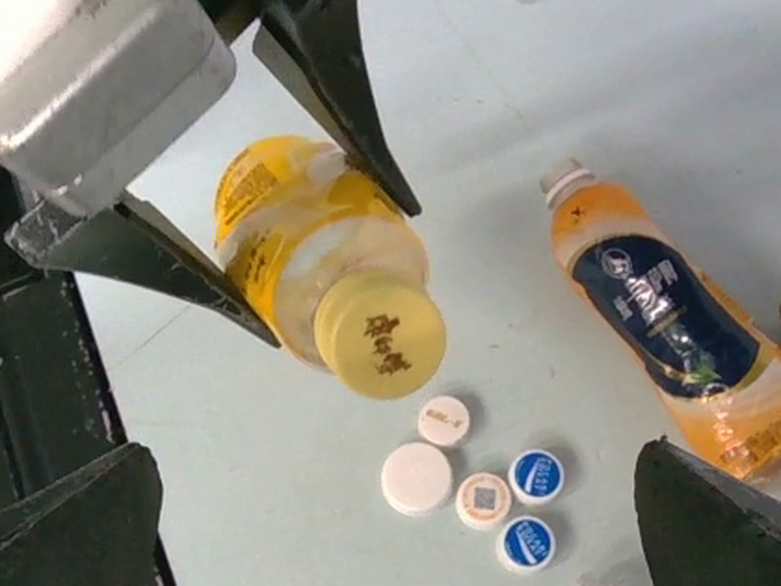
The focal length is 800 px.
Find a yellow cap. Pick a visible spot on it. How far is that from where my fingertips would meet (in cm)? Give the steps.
Where the fingertips would meet: pixel (393, 458), depth ~ 14.9 cm
Yellow cap: pixel (376, 319), depth ~ 19.0 cm
Ahead = object depth - fingertip depth = 19.0 - 14.9 = 4.1 cm
Right of the fingertips ~ -0.4 cm
Down from the fingertips ~ -2.8 cm
Total distance = sqrt(ahead**2 + right**2 + down**2) = sqrt(4.1**2 + (-0.4)**2 + (-2.8)**2) = 5.0 cm
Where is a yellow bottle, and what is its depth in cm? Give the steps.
Pixel: (322, 257)
Edges: (267, 321), (400, 214)
Apparent size = sqrt((400 - 267)**2 + (321 - 214)**2) = 171 px
Actual size ~ 5.0 cm
Depth = focal length * actual size / apparent size = 800 * 5.0 / 171 = 23.4 cm
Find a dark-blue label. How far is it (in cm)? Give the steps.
Pixel: (655, 304)
Edges: (600, 242), (730, 388)
Apparent size = sqrt((730 - 600)**2 + (388 - 242)**2) = 195 px
Actual size ~ 10.2 cm
Depth = focal length * actual size / apparent size = 800 * 10.2 / 195 = 41.8 cm
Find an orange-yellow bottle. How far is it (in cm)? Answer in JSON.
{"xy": [754, 417], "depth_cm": 40.2}
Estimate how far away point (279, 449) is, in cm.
46.0
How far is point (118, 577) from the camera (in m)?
0.128
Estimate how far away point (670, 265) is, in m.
0.424
